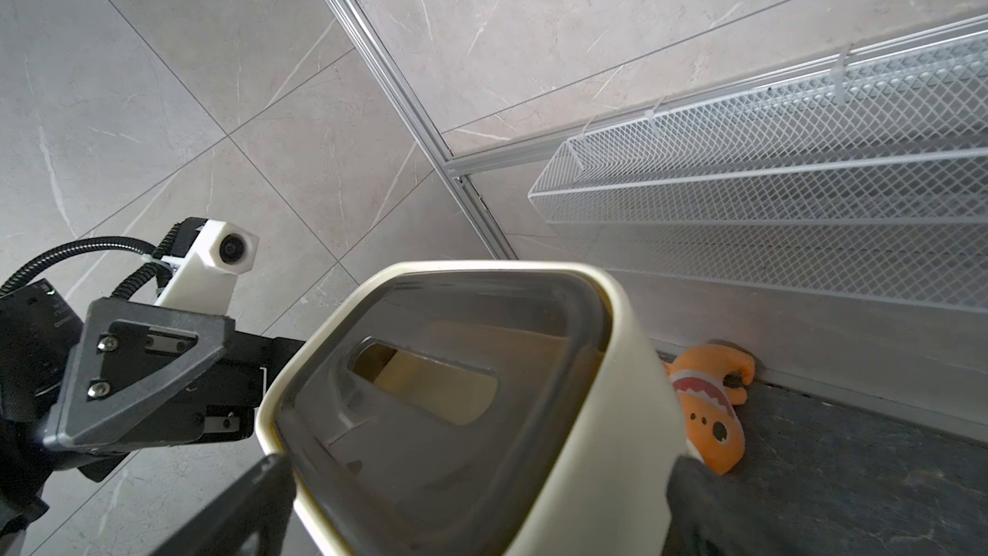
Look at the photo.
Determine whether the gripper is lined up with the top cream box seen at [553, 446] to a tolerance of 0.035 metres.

yes

